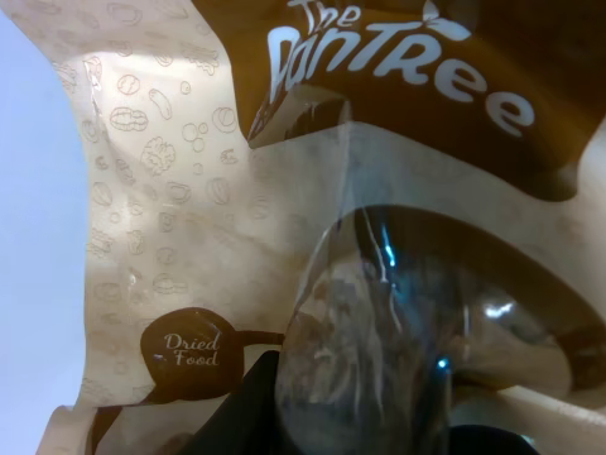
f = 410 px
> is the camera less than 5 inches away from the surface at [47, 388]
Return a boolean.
false
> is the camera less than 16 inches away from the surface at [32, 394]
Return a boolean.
true
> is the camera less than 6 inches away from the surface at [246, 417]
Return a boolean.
true
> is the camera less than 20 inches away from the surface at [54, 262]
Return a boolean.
true
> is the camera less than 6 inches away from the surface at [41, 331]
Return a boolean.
false
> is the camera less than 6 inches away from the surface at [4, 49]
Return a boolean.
false
